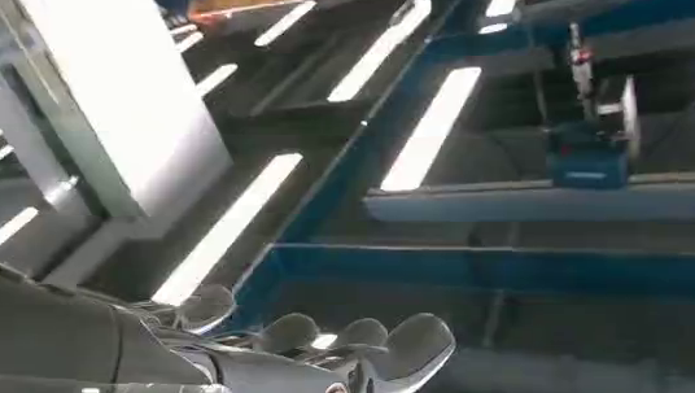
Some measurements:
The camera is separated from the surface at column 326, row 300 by 9 feet.
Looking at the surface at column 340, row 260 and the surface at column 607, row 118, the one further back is the surface at column 340, row 260.
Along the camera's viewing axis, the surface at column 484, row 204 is 8 feet out.
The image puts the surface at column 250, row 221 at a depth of 11 feet.
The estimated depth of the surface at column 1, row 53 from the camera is 11 feet.
